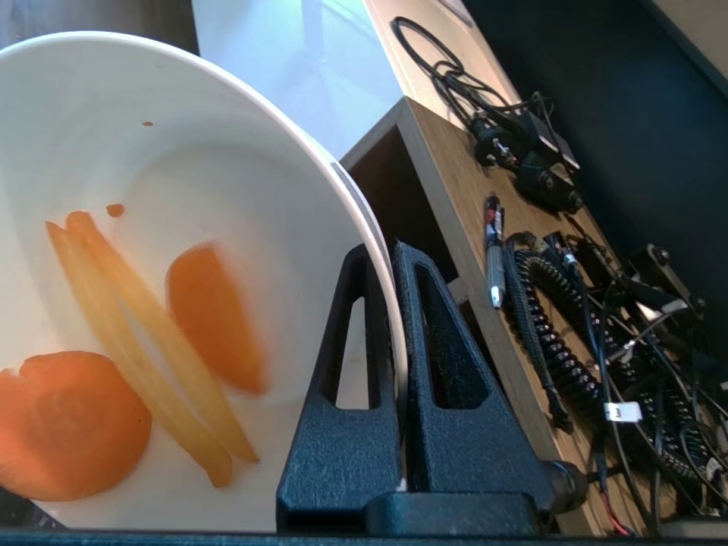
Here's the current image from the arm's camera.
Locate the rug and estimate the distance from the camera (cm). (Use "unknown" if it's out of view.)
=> unknown
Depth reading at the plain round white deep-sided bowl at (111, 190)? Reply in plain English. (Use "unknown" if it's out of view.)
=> Depth: 13.3 centimeters.
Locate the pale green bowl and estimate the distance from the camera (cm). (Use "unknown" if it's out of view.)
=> unknown
